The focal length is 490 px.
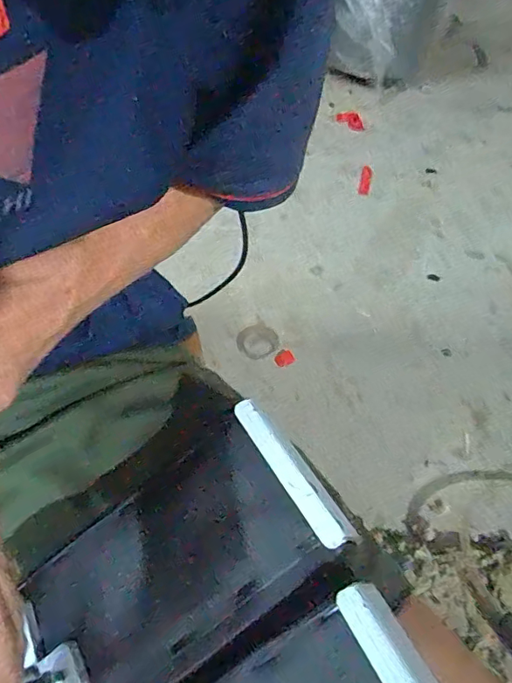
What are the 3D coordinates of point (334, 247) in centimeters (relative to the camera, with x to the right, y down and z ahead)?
(14.4, -17.3, 90.1)

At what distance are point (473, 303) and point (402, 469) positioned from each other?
0.35m

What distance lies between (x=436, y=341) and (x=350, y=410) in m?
0.19

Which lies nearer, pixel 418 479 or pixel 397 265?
pixel 418 479

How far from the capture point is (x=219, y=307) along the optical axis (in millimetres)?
763

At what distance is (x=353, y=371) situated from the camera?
70.2 centimetres

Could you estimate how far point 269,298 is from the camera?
0.79m

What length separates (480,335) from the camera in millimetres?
761

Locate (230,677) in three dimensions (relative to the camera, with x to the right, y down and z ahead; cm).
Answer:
(-1.3, 16.7, 24.4)

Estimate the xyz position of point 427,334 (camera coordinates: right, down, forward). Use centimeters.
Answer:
(26.6, -1.1, 75.8)

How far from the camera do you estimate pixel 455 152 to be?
1.12 metres

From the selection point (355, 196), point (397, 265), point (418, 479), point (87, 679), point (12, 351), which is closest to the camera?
point (12, 351)

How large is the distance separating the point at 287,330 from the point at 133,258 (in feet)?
1.60

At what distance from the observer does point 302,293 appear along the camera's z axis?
0.81 meters

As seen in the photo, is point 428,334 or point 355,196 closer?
point 428,334

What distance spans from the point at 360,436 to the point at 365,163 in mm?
706

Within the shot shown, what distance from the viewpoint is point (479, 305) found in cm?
80.2

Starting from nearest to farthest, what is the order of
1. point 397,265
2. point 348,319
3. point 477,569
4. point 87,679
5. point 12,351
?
point 12,351, point 87,679, point 477,569, point 348,319, point 397,265

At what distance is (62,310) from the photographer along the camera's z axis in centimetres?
24.3

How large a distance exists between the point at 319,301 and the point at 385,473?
307mm

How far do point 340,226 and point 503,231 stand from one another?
1.009ft

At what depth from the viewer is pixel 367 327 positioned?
762 millimetres

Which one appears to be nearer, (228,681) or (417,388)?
(228,681)
